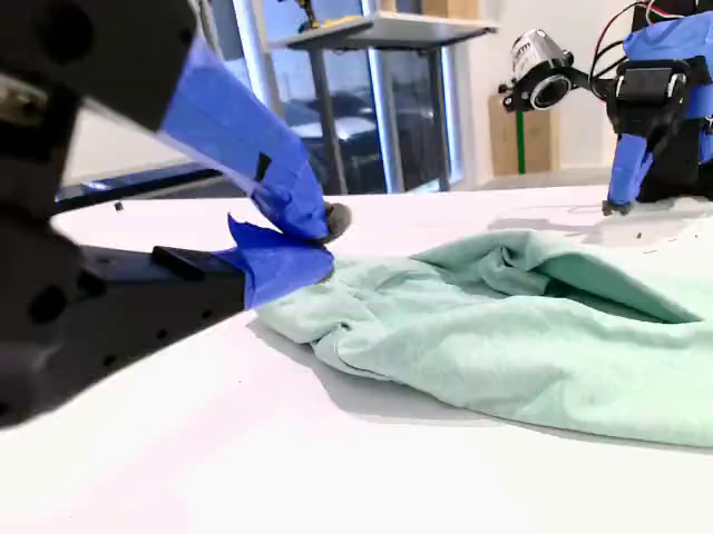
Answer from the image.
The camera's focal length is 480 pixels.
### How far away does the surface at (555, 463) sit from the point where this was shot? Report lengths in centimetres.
14.7

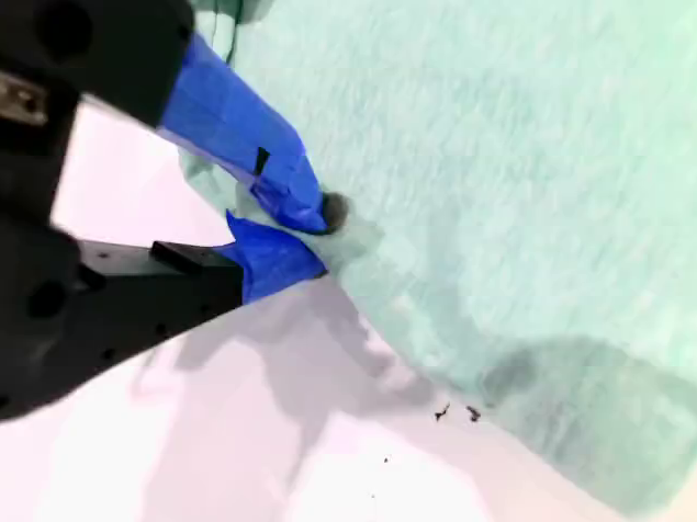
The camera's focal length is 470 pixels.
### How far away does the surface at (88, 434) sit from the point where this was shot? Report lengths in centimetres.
18.3

